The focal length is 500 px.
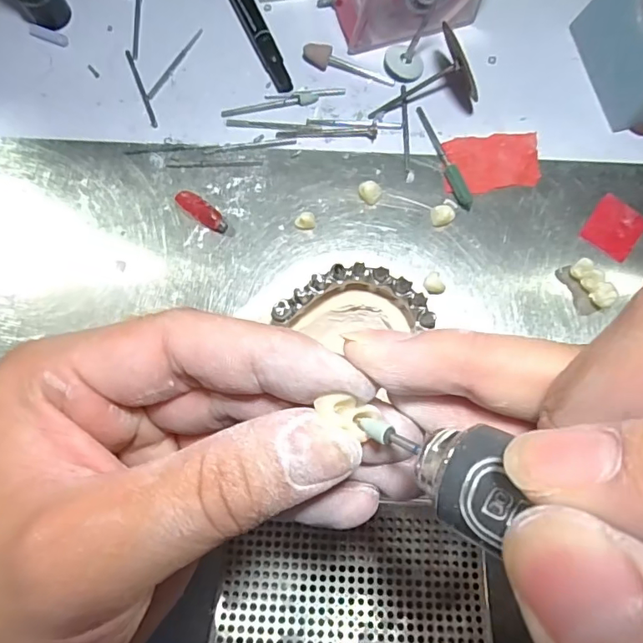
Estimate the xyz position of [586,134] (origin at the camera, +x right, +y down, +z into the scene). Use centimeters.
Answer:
(12.3, -8.6, 23.2)

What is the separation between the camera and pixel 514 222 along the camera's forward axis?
0.224 meters

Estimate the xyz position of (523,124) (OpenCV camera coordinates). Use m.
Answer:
(0.094, -0.091, 0.233)

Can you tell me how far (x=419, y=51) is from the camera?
0.240 metres

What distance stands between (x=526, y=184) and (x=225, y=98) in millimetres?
146

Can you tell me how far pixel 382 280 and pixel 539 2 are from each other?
7.55 inches

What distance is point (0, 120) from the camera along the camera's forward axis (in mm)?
240

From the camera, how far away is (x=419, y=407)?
0.112 metres

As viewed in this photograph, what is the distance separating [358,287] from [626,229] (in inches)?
5.43

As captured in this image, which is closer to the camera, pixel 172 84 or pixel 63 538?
pixel 63 538

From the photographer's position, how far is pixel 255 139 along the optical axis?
9.19 inches

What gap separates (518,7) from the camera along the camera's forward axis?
24.7cm

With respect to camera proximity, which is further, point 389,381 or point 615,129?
point 615,129

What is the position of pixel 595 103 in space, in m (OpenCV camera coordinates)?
(0.128, -0.102, 0.234)

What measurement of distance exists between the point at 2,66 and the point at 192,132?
0.340ft

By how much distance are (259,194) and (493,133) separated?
0.366ft

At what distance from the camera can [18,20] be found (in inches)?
9.90

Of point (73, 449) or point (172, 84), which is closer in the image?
point (73, 449)

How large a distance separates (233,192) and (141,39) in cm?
9.4

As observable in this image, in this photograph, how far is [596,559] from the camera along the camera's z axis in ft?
0.207

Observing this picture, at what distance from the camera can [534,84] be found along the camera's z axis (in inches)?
9.36
